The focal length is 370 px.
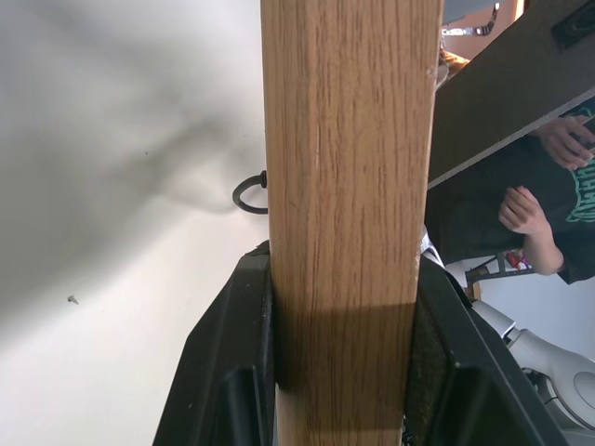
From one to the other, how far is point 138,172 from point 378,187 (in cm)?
19.4

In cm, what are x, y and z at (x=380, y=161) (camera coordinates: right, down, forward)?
(1.5, -1.1, 6.4)

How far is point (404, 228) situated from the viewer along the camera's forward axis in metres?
0.067

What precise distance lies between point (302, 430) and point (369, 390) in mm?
18

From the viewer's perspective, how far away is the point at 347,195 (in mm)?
65

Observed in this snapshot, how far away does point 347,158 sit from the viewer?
0.210 ft

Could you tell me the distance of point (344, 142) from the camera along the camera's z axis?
0.064m

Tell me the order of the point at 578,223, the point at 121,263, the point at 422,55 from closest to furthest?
the point at 422,55
the point at 121,263
the point at 578,223

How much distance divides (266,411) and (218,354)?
1.3cm

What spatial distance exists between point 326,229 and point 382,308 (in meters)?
0.019

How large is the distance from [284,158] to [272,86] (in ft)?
0.043

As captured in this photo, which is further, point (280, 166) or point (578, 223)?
point (578, 223)

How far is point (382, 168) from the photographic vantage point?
0.212 ft

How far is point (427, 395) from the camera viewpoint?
0.064 meters

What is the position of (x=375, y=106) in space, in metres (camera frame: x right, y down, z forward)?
(0.013, -0.020, 0.063)

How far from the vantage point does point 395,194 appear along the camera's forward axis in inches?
2.57

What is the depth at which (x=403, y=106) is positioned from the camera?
2.48 inches

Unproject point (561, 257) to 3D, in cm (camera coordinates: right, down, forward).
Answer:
(63.4, 8.0, 86.8)

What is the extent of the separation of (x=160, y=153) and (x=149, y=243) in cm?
6.1

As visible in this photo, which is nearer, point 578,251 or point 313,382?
point 313,382

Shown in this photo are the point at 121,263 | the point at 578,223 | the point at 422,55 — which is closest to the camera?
the point at 422,55

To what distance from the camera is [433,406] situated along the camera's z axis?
0.200 ft
